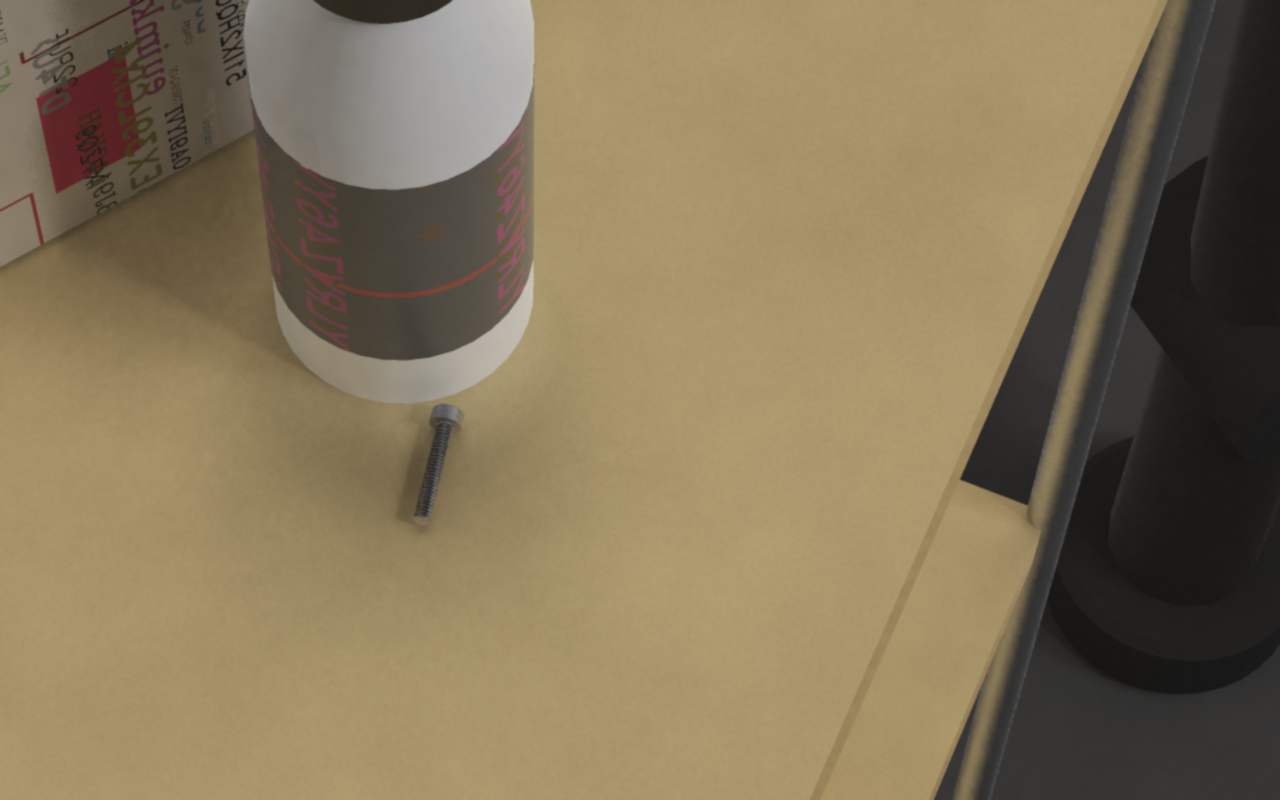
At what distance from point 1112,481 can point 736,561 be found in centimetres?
65.8

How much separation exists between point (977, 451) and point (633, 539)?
2.279ft

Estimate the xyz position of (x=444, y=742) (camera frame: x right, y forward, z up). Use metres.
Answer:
(-0.032, 0.592, -0.057)

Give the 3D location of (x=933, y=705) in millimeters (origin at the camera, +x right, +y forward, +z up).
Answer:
(75, 912, -78)

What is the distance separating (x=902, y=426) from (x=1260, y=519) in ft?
1.911

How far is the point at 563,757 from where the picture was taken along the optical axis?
591 millimetres

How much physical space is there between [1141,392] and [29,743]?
77.6cm

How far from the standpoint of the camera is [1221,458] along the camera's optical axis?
1138 millimetres

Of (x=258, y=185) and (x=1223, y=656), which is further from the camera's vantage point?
(x=1223, y=656)

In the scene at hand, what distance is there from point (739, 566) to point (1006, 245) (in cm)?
8.1

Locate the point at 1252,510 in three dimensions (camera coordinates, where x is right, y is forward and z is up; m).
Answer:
(0.200, 1.171, -0.036)

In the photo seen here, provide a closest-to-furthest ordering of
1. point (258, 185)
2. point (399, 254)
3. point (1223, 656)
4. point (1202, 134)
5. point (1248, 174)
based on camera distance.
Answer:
point (399, 254) → point (258, 185) → point (1248, 174) → point (1223, 656) → point (1202, 134)

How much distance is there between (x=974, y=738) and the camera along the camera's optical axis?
1057 millimetres

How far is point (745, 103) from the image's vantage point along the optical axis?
65.7cm

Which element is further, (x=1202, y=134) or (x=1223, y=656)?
(x=1202, y=134)

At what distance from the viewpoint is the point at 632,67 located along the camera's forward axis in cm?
66.0

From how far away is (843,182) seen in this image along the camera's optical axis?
2.128ft

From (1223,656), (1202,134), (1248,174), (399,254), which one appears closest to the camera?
(399,254)

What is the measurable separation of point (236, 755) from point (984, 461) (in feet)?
2.394

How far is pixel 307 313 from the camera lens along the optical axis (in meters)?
0.608

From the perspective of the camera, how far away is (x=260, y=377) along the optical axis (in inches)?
24.62

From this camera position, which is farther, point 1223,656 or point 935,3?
point 1223,656

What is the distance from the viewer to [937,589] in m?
0.928
